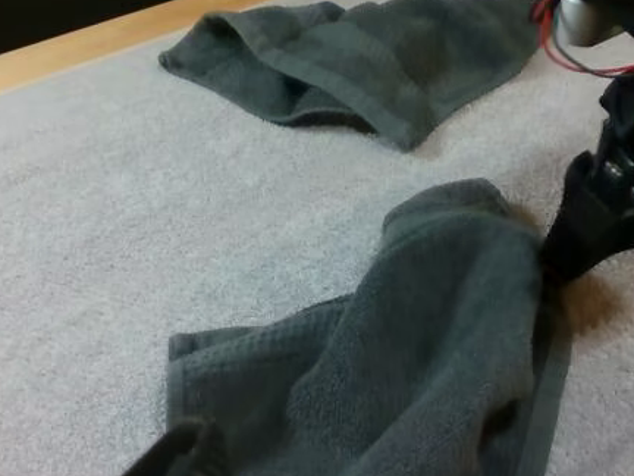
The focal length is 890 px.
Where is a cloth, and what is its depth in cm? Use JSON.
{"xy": [388, 68], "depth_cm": 62.2}
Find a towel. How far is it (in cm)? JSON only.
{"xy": [388, 434], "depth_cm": 41.6}
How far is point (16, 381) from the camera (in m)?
0.455
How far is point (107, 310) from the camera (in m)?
0.493
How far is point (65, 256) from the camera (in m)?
0.525
